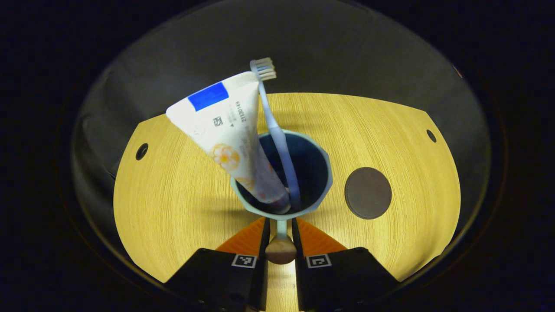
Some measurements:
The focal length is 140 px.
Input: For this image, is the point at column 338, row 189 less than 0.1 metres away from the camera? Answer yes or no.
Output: no
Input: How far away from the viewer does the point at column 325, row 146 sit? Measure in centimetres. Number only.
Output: 25.0
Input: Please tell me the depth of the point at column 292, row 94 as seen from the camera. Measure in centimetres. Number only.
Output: 32.3
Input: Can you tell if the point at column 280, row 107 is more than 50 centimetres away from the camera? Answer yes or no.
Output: no
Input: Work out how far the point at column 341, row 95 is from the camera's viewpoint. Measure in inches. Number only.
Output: 12.7
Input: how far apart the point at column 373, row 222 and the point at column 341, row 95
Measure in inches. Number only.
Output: 14.1
